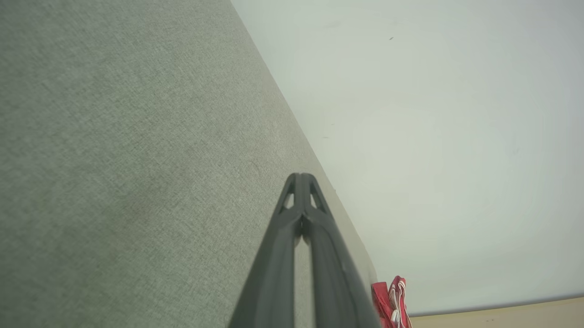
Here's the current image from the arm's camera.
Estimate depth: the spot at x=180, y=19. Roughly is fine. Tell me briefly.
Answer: 221 millimetres, roughly.
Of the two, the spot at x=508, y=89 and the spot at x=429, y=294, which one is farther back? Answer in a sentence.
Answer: I'd go with the spot at x=429, y=294.
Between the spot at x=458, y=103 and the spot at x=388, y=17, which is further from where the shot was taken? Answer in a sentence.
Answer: The spot at x=458, y=103 sits farther back.
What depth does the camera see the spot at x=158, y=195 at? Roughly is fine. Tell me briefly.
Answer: Approximately 148 millimetres.
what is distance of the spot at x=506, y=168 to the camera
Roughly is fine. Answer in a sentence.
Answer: It's 662 millimetres away.
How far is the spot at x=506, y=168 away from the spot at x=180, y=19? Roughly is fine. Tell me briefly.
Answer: Roughly 907 millimetres in a straight line.
